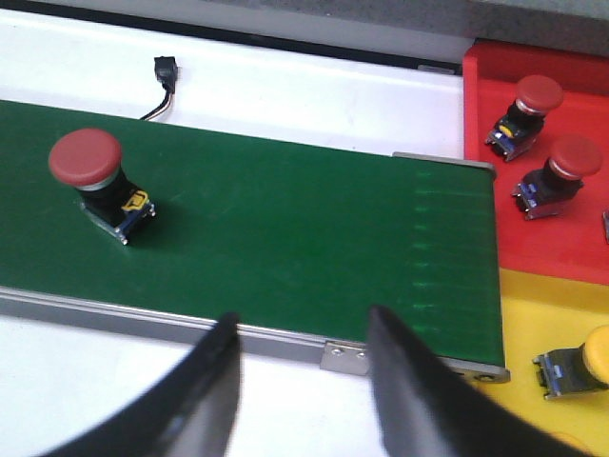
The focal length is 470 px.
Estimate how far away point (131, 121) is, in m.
0.36
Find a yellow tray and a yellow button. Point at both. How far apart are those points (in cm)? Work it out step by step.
Yellow tray: pixel (550, 313), depth ≈ 37.0 cm
Yellow button: pixel (597, 342), depth ≈ 28.5 cm
Offset across the image ≈ 1.6 cm
Depth offset = 37.0 - 28.5 = 8.5 cm
Straight-line distance = √(offset across the image² + depth offset²) = √(1.6² + 8.5²) = 8.6 cm
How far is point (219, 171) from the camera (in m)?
0.35
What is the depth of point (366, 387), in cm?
7.8
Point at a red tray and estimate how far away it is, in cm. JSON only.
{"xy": [565, 245], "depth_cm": 39.9}
